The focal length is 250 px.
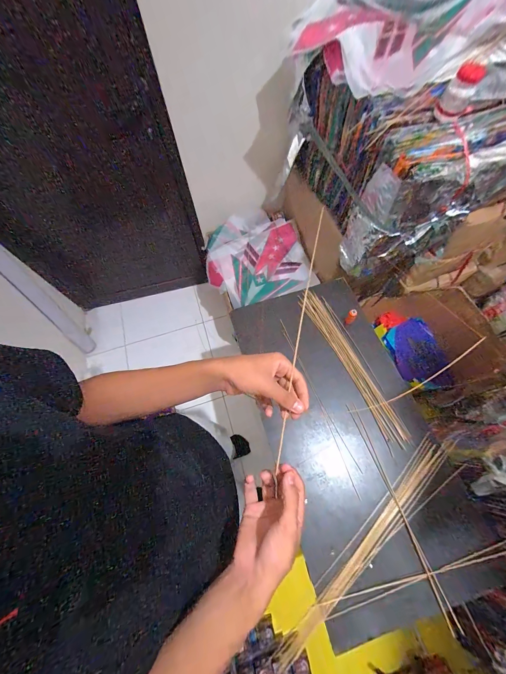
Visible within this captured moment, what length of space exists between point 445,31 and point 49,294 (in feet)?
6.498

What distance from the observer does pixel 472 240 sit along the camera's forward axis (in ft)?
3.287

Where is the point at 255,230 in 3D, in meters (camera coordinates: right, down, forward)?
(0.013, -0.533, 1.265)

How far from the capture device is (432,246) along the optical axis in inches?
34.40

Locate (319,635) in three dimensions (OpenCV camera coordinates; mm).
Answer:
(298, 1330, 1127)

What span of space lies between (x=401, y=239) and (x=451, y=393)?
840 mm

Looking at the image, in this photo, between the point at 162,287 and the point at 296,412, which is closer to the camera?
the point at 296,412

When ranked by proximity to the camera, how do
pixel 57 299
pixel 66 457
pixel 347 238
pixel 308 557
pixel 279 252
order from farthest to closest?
pixel 57 299, pixel 279 252, pixel 347 238, pixel 308 557, pixel 66 457

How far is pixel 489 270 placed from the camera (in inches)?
48.92

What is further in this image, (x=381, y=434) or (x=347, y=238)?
(x=347, y=238)

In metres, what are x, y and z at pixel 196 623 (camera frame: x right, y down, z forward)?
(-0.065, 0.325, 0.287)

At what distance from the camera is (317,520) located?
1.902 feet

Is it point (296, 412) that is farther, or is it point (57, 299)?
point (57, 299)

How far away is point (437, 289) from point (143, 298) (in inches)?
68.25

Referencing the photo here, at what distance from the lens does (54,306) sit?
1.548m

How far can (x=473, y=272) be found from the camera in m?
1.256

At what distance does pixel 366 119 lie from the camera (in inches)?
25.38

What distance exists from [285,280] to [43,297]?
1.405 m

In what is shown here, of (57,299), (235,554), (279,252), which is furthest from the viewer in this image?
(57,299)

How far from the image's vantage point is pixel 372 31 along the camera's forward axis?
0.619 metres

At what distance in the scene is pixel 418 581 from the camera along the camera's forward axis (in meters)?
0.514

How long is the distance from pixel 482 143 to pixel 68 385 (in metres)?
1.012

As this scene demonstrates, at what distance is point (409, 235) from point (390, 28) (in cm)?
49.9
